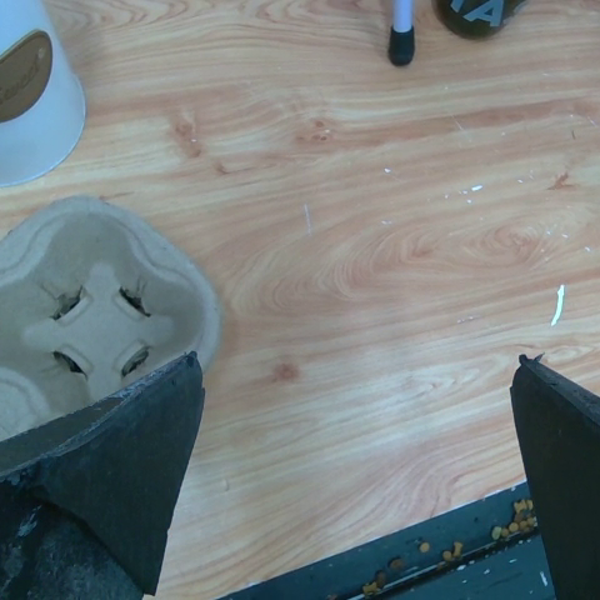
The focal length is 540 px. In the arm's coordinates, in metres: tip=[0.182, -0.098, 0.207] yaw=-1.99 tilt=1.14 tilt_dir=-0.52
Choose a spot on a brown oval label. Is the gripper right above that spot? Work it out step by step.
Brown oval label: pixel (0, 93)
Going straight down, the gripper lands at: (284, 407)
Offset right in the image: about -0.151 m
Offset up in the image: about 0.138 m
Image right, in the arm's axes = (cos(yaw), sin(yaw)) = (cos(-1.99), sin(-1.99)) = (-0.407, -0.913)
Image up, in the arm's axes = (-sin(yaw), cos(yaw)) = (0.913, -0.407)
Move = offset right * image right + offset up * image up = -0.151 * (-0.407, -0.913) + 0.138 * (0.913, -0.407) = (0.187, 0.082) m
Target = tip + move = (0.182, -0.098) + (0.187, 0.082) = (0.369, -0.016) m
Length of the move = sqrt(0.187^2 + 0.082^2) = 0.204 m
Lined up (within 0.02 m)? 0.204 >= 0.02, so no
